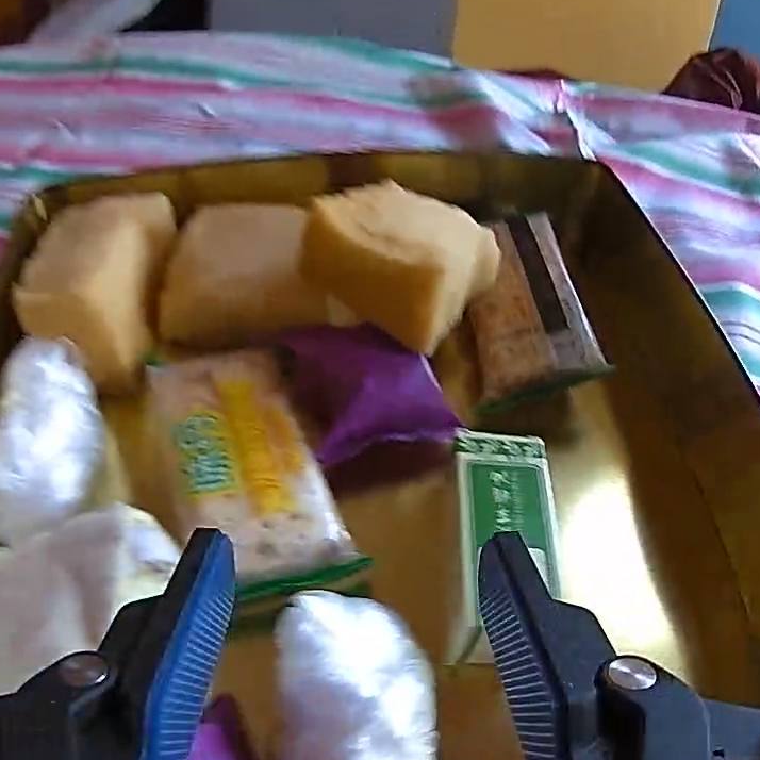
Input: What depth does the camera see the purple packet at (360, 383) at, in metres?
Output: 0.230
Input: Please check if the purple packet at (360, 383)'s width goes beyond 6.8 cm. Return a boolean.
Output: false
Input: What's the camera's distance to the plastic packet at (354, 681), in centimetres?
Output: 15.2
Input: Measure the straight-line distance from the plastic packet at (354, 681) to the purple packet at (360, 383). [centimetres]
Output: 10.7
